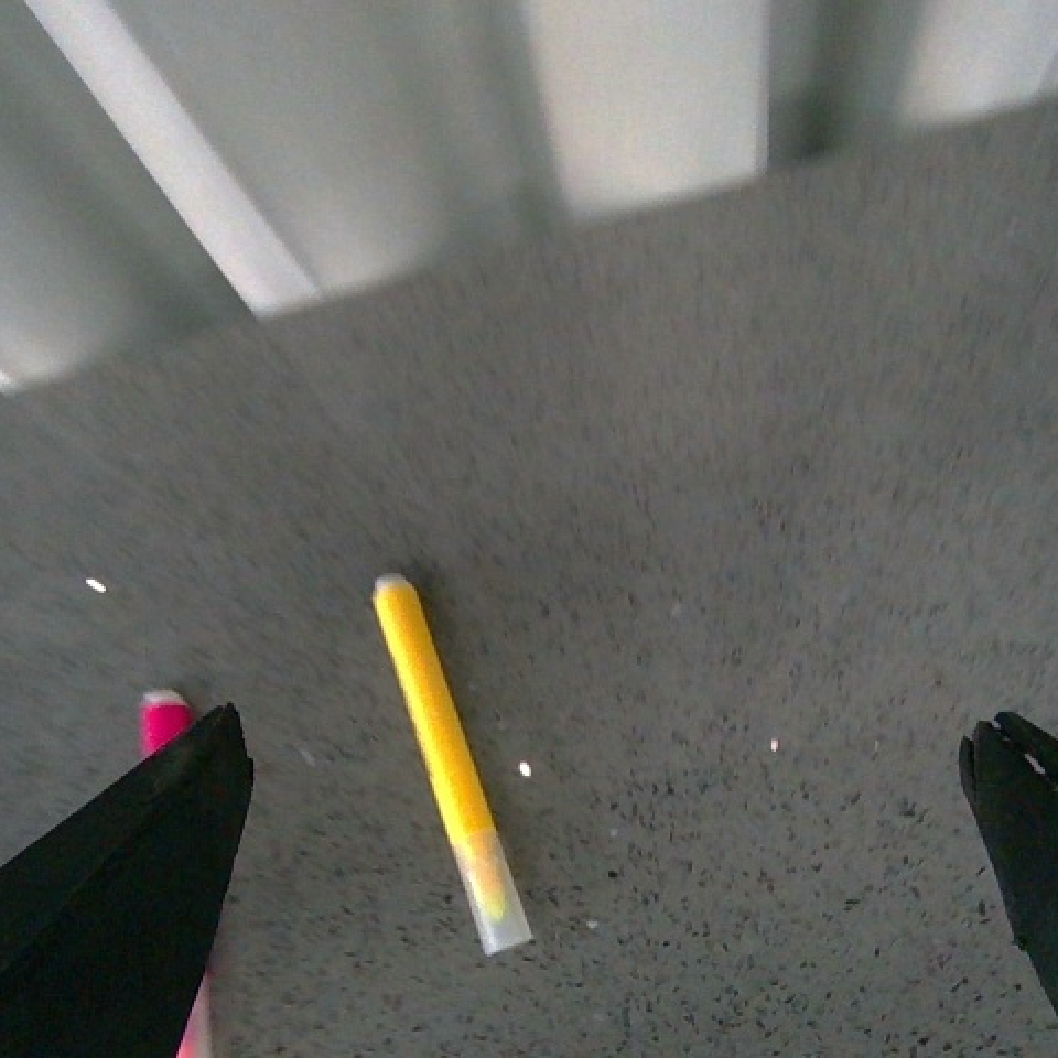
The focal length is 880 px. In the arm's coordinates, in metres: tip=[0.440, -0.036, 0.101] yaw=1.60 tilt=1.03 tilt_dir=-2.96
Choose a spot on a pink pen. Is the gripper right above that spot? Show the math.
Pink pen: at (164, 715)
Where the gripper would land: (694, 906)
Offset right in the image: about -0.191 m
Offset up in the image: about 0.067 m
Image right, in the arm's axes = (cos(yaw), sin(yaw)) = (cos(1.60), sin(1.60)) = (-0.029, 1.000)
Image up, in the arm's axes = (-sin(yaw), cos(yaw)) = (-1.000, -0.029)
Move = offset right * image right + offset up * image up = -0.191 * (-0.029, 1.000) + 0.067 * (-1.000, -0.029) = (-0.061, -0.193) m
Goal = tip + move = (0.440, -0.036) + (-0.061, -0.193) = (0.379, -0.229) m
Distance to move = sqrt((-0.061)^2 + (-0.193)^2) = 0.202 m
Lined up (within 0.02 m)? 0.202 >= 0.02, so no
